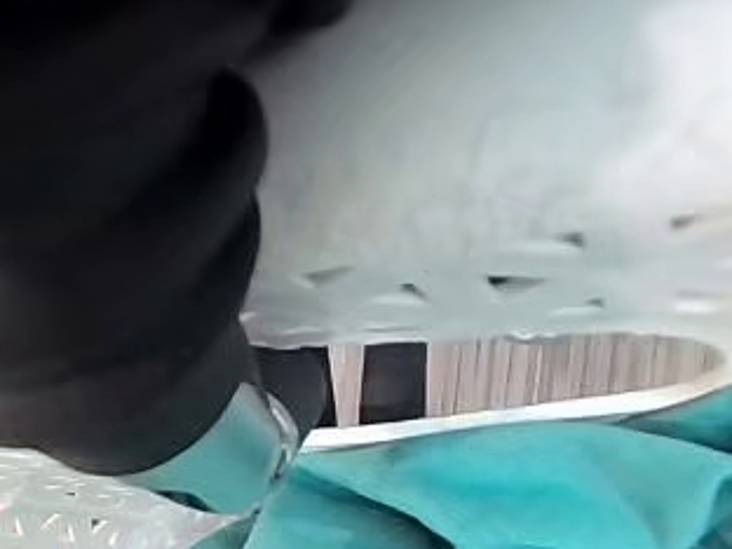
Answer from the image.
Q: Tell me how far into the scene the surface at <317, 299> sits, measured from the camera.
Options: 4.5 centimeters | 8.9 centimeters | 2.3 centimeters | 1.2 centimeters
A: 8.9 centimeters
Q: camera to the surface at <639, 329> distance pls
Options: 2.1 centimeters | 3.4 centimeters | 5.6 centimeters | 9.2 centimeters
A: 9.2 centimeters
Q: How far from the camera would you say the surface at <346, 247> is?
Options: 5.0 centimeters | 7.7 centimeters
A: 7.7 centimeters
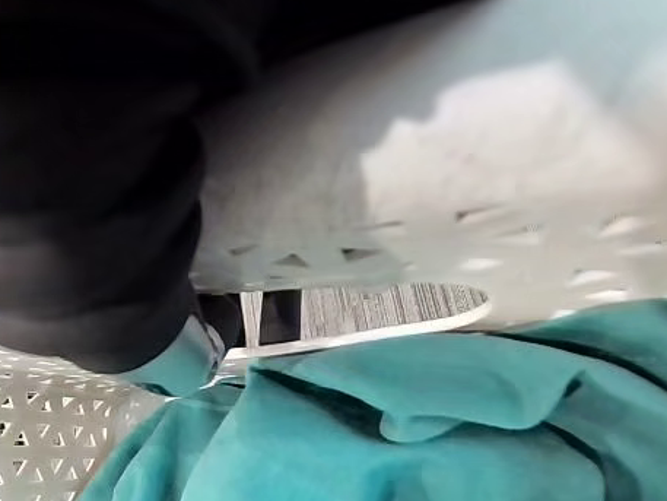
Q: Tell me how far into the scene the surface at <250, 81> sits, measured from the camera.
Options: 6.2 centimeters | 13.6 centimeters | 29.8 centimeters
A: 6.2 centimeters
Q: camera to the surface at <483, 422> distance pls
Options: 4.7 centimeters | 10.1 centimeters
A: 10.1 centimeters
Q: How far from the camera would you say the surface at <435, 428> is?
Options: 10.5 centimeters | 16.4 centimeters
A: 10.5 centimeters
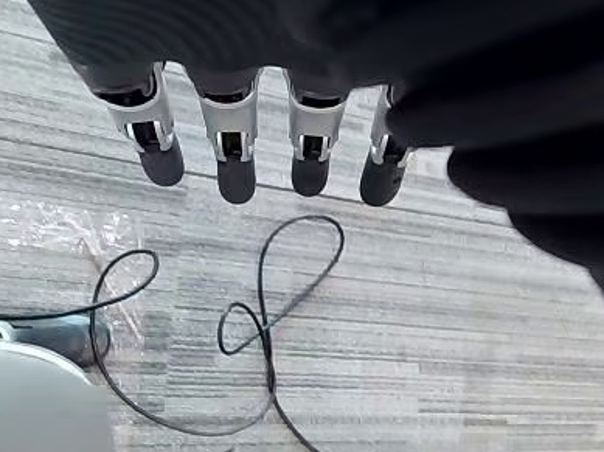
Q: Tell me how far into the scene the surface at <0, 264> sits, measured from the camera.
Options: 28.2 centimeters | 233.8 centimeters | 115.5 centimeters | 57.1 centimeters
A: 57.1 centimeters
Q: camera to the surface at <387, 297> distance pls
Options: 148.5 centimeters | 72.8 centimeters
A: 72.8 centimeters
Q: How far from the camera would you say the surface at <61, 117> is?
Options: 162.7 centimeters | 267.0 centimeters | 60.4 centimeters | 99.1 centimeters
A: 60.4 centimeters
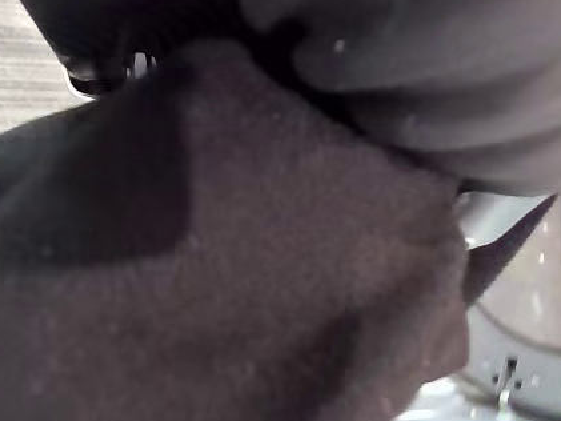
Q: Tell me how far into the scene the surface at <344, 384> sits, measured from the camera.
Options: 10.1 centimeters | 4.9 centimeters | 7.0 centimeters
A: 7.0 centimeters
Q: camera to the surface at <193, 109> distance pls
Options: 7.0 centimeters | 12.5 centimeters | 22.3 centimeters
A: 7.0 centimeters
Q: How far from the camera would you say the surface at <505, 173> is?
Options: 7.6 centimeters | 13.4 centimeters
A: 7.6 centimeters
